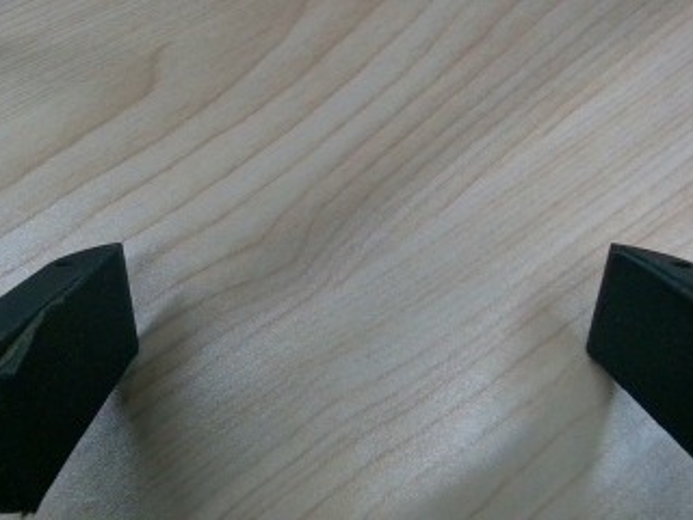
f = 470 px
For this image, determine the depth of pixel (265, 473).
66 millimetres.

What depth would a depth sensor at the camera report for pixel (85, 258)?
62 millimetres.

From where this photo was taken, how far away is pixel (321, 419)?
70 millimetres.

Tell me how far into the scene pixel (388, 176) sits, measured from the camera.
87 millimetres.

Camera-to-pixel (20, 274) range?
76 millimetres.

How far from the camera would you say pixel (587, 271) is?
82 millimetres.

